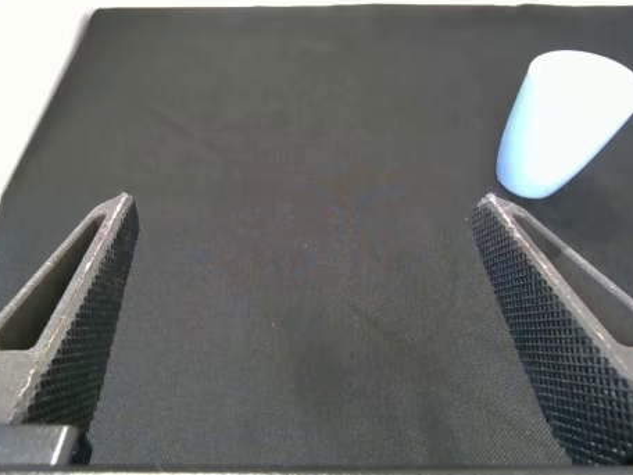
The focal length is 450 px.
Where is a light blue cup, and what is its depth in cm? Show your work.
Location: (542, 139)
Endpoints: (521, 86), (595, 153)
Apparent span = √((595 − 521)² + (153 − 86)²) = 100 px
Actual span ≈ 7.4 cm
Distance = focal length × actual span ÷ apparent span = 450 × 7.4 ÷ 100 = 33.3 cm
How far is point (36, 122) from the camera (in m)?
0.47
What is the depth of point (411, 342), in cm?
30.9
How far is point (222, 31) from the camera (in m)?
0.59
